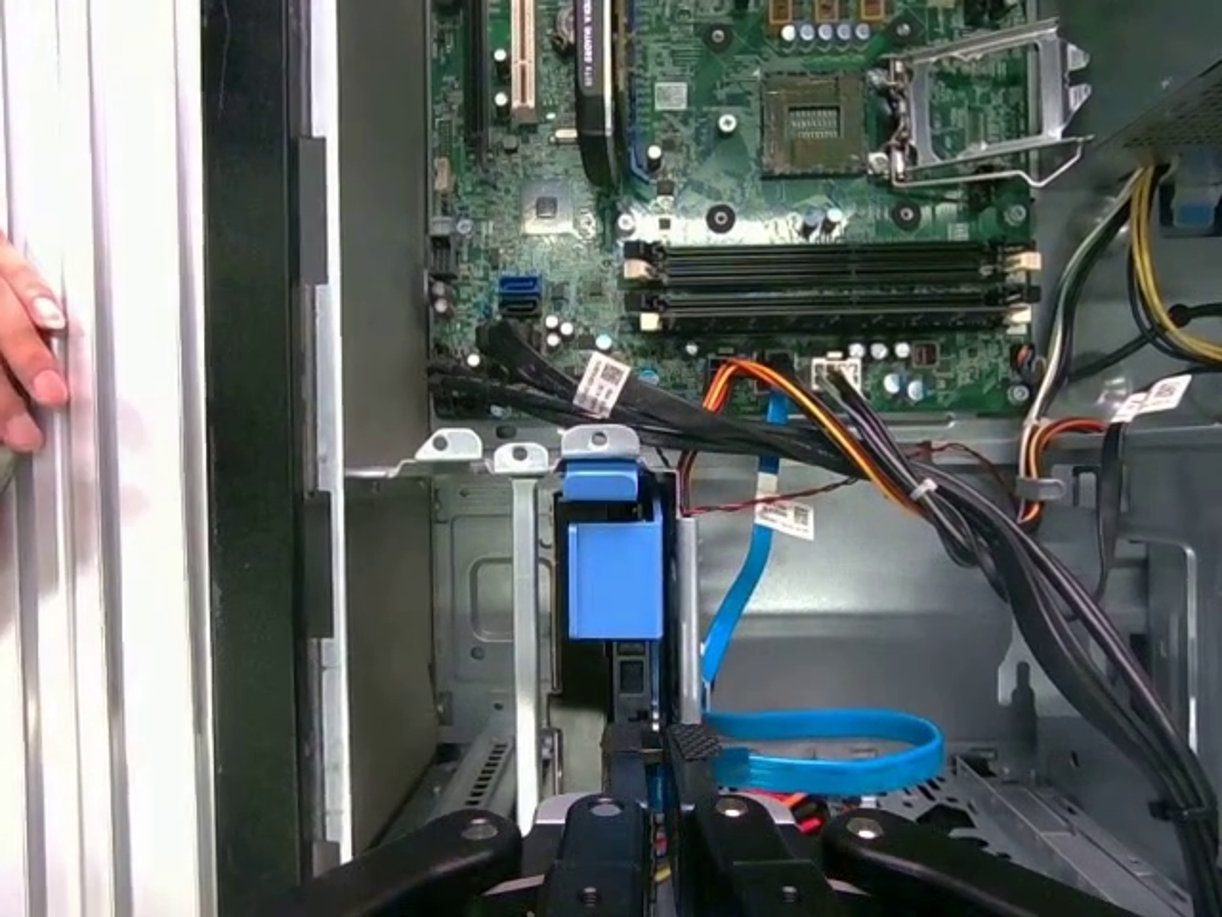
How wide does the blue plastic latch at pixel x=613, y=554 measure (metres)?
0.021
What's the range from the camera to the blue plastic latch at pixel x=613, y=554 (metres)?
0.171
How far is the green board from where the picture was taken (metres)?
0.311
